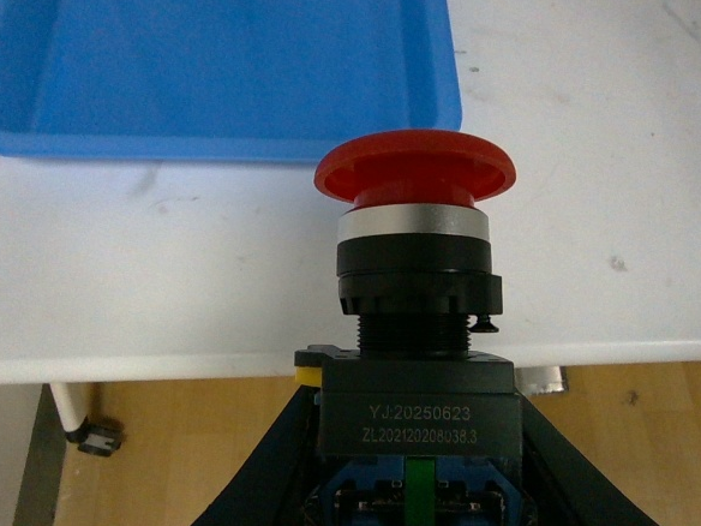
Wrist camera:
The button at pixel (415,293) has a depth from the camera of 3.0 inches.
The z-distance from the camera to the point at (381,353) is 3.0 inches.
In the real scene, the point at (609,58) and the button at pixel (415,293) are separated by 14.3 inches, point to point.
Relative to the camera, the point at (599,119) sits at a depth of 13.0 inches.
